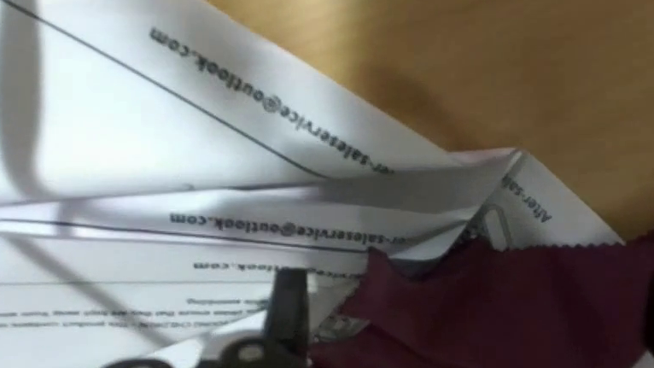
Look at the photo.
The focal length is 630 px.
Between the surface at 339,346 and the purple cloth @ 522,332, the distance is 0.065 m.
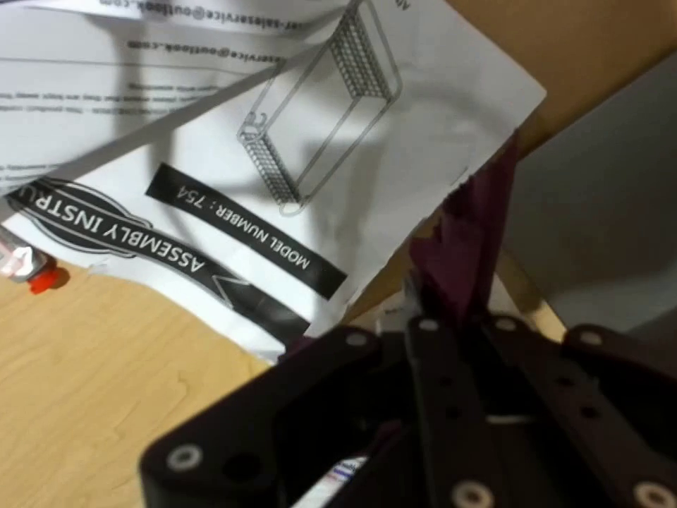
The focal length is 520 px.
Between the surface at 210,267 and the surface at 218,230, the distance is 0.024 m.
